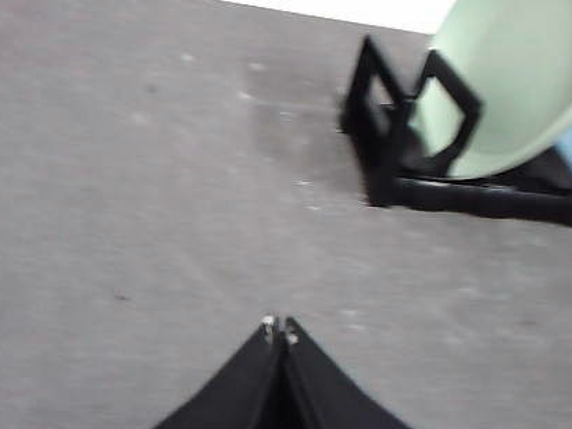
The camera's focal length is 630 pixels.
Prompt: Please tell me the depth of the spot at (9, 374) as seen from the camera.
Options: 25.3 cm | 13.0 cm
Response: 25.3 cm

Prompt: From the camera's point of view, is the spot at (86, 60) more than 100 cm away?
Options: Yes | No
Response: No

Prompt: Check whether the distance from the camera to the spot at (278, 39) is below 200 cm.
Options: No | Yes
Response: Yes

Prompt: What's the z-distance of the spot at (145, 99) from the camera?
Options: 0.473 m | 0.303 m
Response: 0.473 m

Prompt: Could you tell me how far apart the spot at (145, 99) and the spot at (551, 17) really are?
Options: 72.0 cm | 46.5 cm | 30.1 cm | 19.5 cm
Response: 30.1 cm

